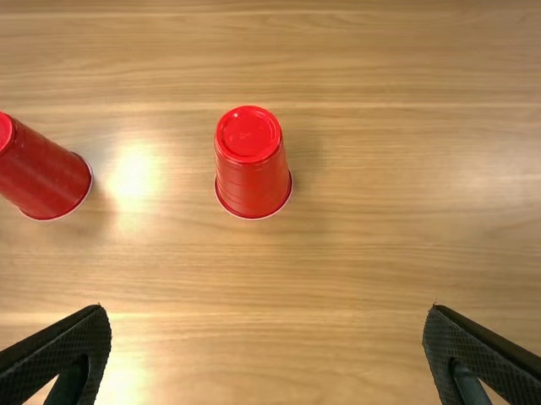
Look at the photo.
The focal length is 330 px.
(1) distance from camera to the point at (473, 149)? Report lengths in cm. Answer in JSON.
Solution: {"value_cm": 42.2}
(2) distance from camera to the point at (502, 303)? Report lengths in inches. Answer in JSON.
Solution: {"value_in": 14.0}
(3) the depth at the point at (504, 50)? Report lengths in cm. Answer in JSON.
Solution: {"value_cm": 47.6}
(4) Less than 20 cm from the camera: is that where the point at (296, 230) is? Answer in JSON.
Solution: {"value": false}
